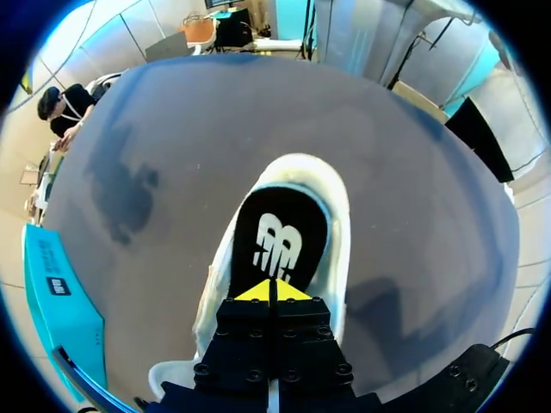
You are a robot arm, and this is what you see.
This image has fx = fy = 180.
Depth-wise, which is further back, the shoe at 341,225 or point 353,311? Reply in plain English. Point 353,311 sits farther back.
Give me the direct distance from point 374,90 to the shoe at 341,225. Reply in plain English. Roughly 32.7 cm.
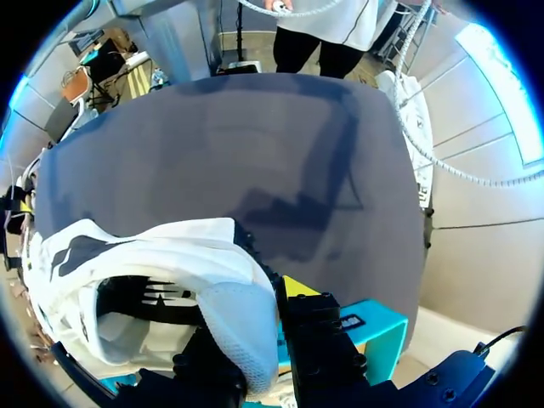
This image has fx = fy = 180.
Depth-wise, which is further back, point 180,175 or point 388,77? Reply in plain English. Point 388,77 sits farther back.
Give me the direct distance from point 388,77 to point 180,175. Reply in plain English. Roughly 195.9 cm.
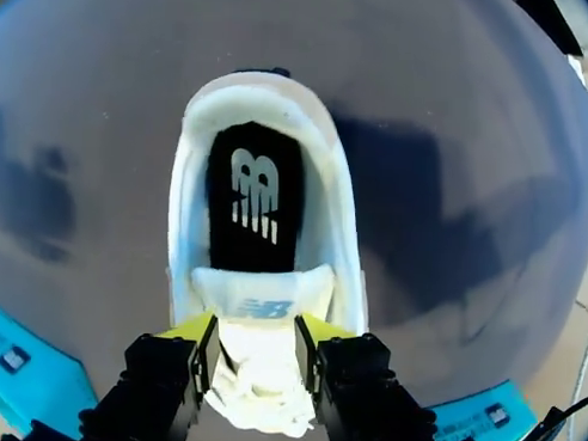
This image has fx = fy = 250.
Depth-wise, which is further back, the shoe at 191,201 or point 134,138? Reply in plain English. Point 134,138 sits farther back.
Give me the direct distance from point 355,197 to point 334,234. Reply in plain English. Roughly 9.0 cm.
